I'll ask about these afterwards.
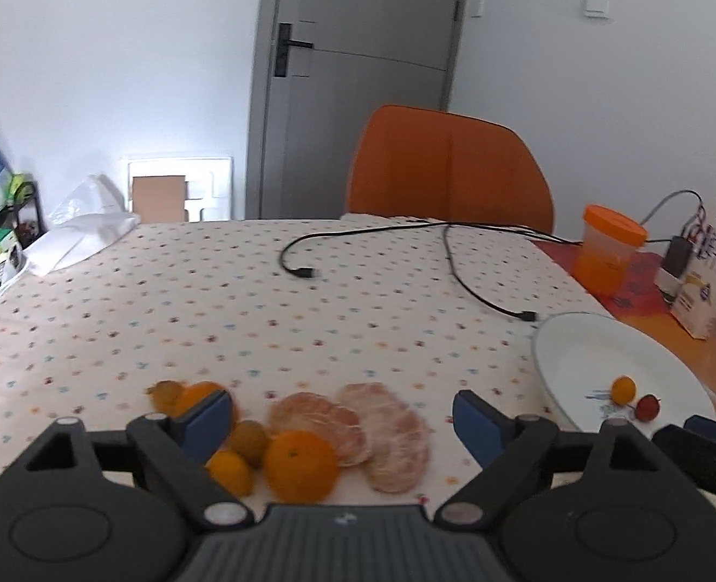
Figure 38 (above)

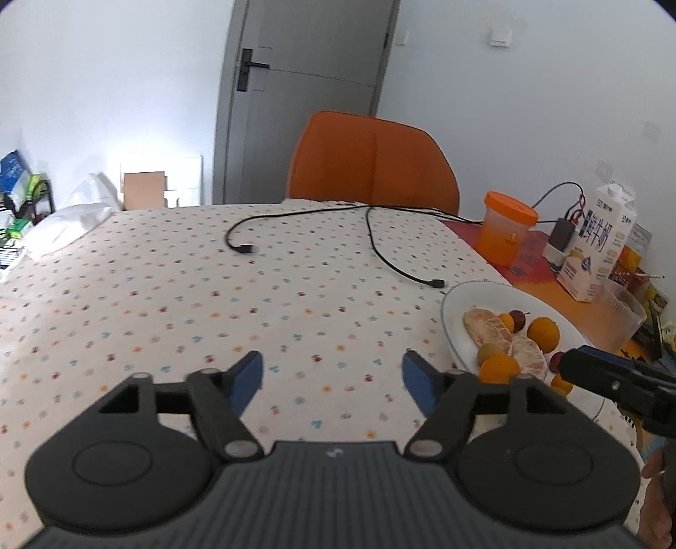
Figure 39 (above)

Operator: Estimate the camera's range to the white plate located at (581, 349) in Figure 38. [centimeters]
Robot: 34.8 cm
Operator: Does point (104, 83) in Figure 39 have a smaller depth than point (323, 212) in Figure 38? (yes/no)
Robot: yes
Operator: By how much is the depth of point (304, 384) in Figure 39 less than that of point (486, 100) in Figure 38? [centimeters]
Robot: 120.9 cm
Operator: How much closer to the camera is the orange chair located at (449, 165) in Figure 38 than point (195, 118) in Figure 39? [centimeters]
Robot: 51.7 cm
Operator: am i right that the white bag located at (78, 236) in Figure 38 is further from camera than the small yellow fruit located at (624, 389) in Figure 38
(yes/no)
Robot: yes
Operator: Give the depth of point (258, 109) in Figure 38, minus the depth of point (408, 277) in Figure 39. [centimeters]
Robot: 113.1 cm
